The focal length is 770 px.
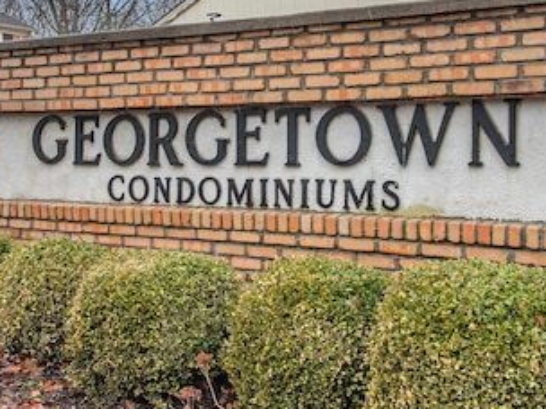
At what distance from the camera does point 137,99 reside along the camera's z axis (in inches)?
218

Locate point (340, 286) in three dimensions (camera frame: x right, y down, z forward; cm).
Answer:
(30, 36, 350)

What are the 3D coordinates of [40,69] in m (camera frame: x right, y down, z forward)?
(-1.81, -1.06, 5.97)

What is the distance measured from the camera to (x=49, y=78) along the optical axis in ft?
19.5

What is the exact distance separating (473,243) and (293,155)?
1271mm

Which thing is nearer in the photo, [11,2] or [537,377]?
[537,377]

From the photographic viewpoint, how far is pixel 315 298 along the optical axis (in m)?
3.45

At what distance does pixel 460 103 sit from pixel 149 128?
2279mm

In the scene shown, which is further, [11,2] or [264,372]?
[11,2]

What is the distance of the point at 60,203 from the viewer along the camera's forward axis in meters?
6.04

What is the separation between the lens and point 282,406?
3418 millimetres

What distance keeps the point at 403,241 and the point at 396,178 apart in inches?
15.0

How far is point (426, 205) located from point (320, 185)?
2.29 ft

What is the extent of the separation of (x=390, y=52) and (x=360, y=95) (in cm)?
32

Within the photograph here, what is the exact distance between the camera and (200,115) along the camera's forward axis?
17.6ft

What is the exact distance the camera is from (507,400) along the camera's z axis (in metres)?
2.84

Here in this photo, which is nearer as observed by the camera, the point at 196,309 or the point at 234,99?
the point at 196,309

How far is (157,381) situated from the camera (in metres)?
3.81

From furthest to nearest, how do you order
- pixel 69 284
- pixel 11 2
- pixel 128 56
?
pixel 11 2 → pixel 128 56 → pixel 69 284

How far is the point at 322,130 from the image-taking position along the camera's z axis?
488 centimetres

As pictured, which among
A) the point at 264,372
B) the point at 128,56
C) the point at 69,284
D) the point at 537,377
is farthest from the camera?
the point at 128,56

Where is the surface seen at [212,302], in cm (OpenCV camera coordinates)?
(-31, 49, 399)

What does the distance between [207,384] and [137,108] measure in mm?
2366
